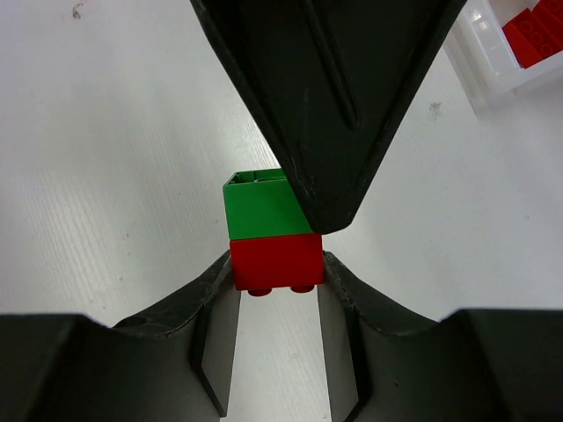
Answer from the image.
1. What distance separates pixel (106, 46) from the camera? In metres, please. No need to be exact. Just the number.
0.31
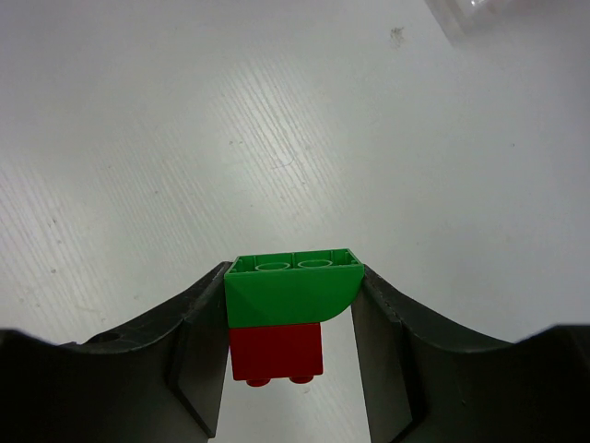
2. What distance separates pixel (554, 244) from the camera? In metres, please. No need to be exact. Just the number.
0.31
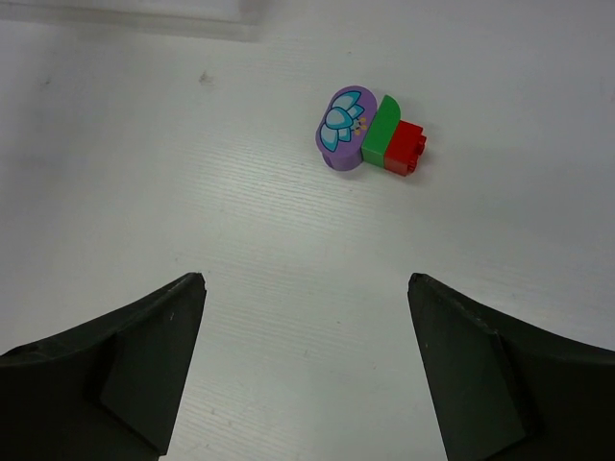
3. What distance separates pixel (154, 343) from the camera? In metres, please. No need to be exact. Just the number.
0.10
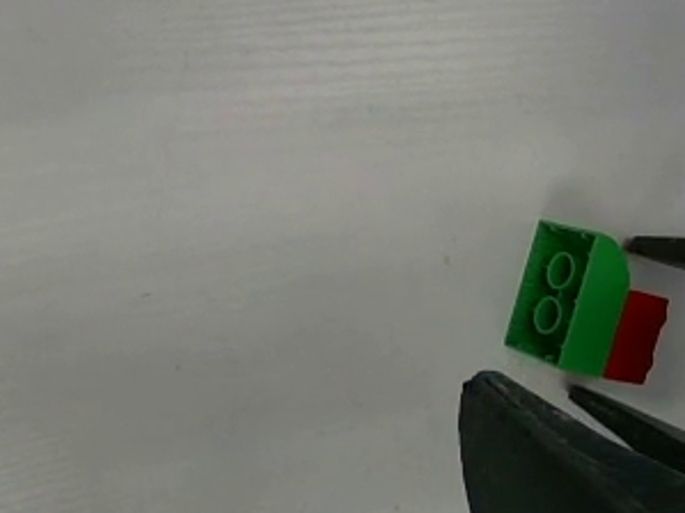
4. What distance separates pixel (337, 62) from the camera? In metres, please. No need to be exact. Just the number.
0.28
